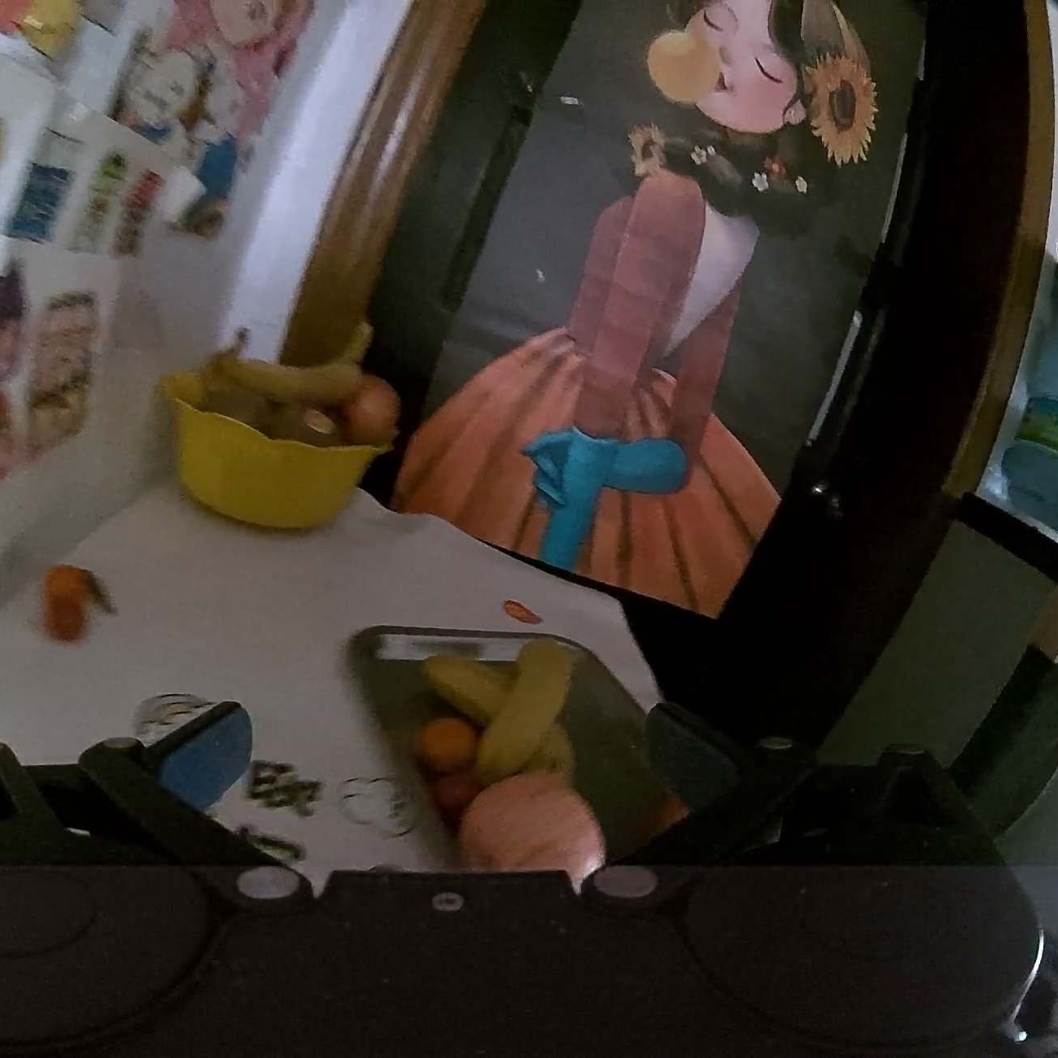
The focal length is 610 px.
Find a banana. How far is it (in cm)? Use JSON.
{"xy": [533, 703], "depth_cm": 32.9}
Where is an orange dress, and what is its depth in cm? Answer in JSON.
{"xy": [605, 376], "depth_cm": 83.5}
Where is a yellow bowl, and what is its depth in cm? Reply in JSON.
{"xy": [258, 479], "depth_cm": 47.1}
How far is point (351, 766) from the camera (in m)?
0.313
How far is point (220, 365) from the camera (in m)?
0.551
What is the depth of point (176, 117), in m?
0.301
